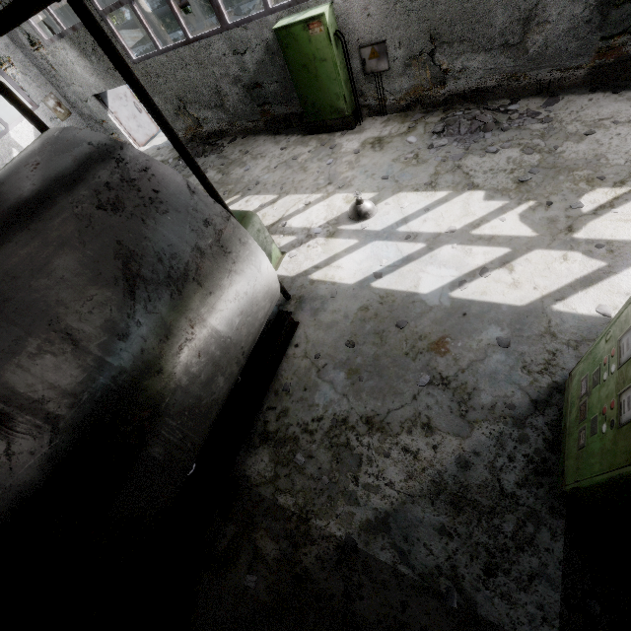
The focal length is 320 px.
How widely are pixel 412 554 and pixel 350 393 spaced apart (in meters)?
1.97

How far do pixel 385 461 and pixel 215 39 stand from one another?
35.1ft

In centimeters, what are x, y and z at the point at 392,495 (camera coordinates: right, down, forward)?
(93, 217, 380)

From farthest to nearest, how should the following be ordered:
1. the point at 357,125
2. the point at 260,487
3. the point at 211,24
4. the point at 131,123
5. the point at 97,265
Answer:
the point at 211,24, the point at 131,123, the point at 357,125, the point at 260,487, the point at 97,265

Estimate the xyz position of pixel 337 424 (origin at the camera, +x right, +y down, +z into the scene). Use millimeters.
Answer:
(315, 1546, 4477)

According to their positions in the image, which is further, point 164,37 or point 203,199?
point 164,37

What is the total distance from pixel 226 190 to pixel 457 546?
9.23m

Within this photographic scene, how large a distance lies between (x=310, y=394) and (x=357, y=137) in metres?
6.83

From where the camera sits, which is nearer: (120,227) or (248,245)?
(120,227)

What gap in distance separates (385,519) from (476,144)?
7030mm

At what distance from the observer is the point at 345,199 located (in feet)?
23.1

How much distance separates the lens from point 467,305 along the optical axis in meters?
4.75

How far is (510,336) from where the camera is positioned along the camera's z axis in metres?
4.30

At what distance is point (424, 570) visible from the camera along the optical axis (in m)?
3.36

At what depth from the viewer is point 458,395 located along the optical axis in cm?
413

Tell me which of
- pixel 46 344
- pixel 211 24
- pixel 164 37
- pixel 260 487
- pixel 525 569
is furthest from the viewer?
pixel 211 24

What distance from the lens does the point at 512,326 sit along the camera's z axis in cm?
436

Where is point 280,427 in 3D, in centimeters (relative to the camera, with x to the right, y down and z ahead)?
(-53, 168, 475)

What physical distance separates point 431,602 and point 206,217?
4605 millimetres

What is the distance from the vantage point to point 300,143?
356 inches

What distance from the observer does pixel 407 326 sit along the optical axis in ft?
16.1

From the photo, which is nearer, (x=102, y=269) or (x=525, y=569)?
(x=102, y=269)

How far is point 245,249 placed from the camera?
370cm
